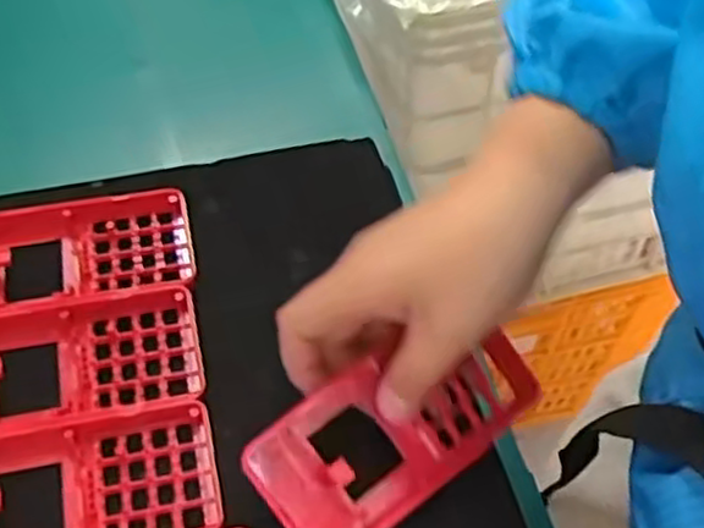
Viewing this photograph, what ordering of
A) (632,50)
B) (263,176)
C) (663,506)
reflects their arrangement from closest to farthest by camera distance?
1. (632,50)
2. (663,506)
3. (263,176)

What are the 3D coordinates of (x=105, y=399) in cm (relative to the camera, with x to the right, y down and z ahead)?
(-11.4, 6.2, 38.4)

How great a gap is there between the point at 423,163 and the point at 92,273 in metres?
0.322

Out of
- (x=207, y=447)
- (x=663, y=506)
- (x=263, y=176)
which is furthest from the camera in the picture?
(x=263, y=176)

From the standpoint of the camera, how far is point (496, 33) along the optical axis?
0.587 m

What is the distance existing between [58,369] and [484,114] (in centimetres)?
38.7

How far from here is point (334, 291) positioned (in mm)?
339

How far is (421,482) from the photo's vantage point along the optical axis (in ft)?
1.167

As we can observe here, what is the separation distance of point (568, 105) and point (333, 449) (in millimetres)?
183

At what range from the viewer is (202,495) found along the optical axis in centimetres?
36.1

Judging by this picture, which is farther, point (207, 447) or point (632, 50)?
point (207, 447)

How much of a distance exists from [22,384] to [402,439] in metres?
0.179

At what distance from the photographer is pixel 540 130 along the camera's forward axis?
313mm

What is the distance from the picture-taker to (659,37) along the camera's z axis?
0.298m

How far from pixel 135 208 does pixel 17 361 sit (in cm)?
10.0

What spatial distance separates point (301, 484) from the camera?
1.149ft

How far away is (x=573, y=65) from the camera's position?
0.308 meters

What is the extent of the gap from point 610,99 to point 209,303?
21.3 centimetres

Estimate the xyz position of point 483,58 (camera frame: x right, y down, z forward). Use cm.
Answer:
(9.4, -14.7, 59.8)

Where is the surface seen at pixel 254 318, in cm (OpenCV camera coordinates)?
(-4.9, 2.7, 42.0)

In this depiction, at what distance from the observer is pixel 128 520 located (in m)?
0.353

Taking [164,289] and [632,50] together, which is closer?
[632,50]

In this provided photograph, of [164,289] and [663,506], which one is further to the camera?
[164,289]
